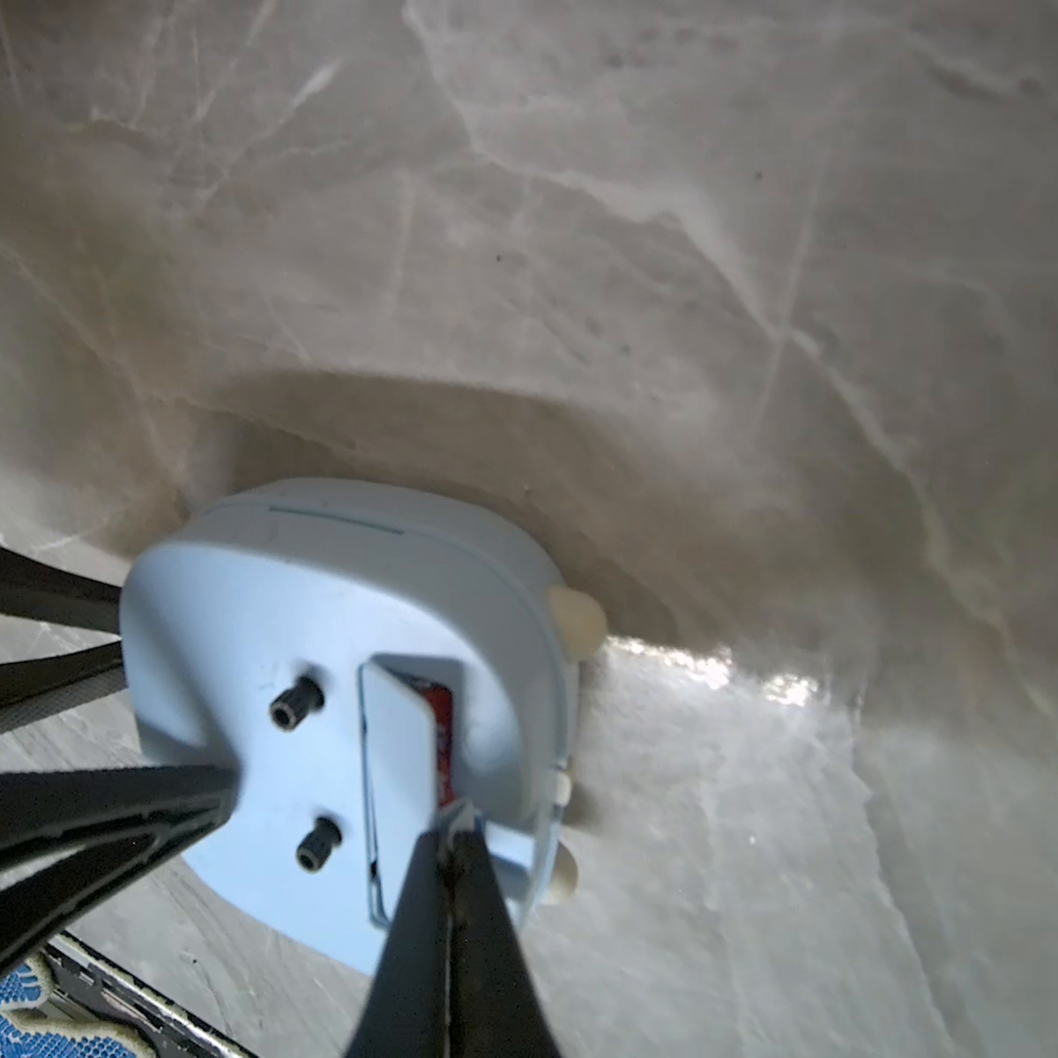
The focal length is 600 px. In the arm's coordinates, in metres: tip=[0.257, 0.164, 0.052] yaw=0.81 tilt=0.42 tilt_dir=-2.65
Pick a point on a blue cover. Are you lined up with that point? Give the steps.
Blue cover: at (399, 761)
Where the gripper would land: (468, 824)
Offset right in the picture ~ -0.012 m
Offset up in the picture ~ 0.011 m
Picture right, in the arm's axes = (cos(yaw), sin(yaw)) = (cos(0.81), sin(0.81)) = (0.689, 0.724)
Picture up, in the arm's axes = (-sin(yaw), cos(yaw)) = (-0.724, 0.689)
Move = offset right * picture right + offset up * picture up = -0.012 * (0.689, 0.724) + 0.011 * (-0.724, 0.689) = (-0.016, -0.001) m
Target = tip + move = (0.257, 0.164) + (-0.016, -0.001) = (0.241, 0.163) m
Distance to move = sqrt((-0.016)**2 + (-0.001)**2) = 0.016 m
Lined up (within 0.02 m)? 0.016 < 0.02, so yes
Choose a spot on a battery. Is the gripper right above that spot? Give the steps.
Battery: at (445, 727)
Where the gripper would land: (468, 824)
Offset right in the picture ~ -0.004 m
Offset up in the picture ~ 0.018 m
Picture right, in the arm's axes = (cos(yaw), sin(yaw)) = (cos(0.81), sin(0.81)) = (0.689, 0.724)
Picture up, in the arm's axes = (-sin(yaw), cos(yaw)) = (-0.724, 0.689)
Move = offset right * picture right + offset up * picture up = -0.004 * (0.689, 0.724) + 0.018 * (-0.724, 0.689) = (-0.016, 0.010) m
Target = tip + move = (0.257, 0.164) + (-0.016, 0.010) = (0.241, 0.174) m
Distance to move = sqrt((-0.016)**2 + 0.010**2) = 0.019 m
Lined up (within 0.02 m)? 0.019 < 0.02, so yes
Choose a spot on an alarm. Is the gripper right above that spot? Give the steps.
Alarm: at (336, 596)
Where the gripper would land: (468, 824)
Offset right in the picture ~ -0.023 m
Offset up in the picture ~ 0.037 m
Picture right, in the arm's axes = (cos(yaw), sin(yaw)) = (cos(0.81), sin(0.81)) = (0.689, 0.724)
Picture up, in the arm's axes = (-sin(yaw), cos(yaw)) = (-0.724, 0.689)
Move = offset right * picture right + offset up * picture up = -0.023 * (0.689, 0.724) + 0.037 * (-0.724, 0.689) = (-0.043, 0.009) m
Target = tip + move = (0.257, 0.164) + (-0.043, 0.009) = (0.214, 0.173) m
Distance to move = sqrt((-0.043)**2 + 0.009**2) = 0.044 m
Lined up (within 0.02 m)? 0.044 >= 0.02, so no
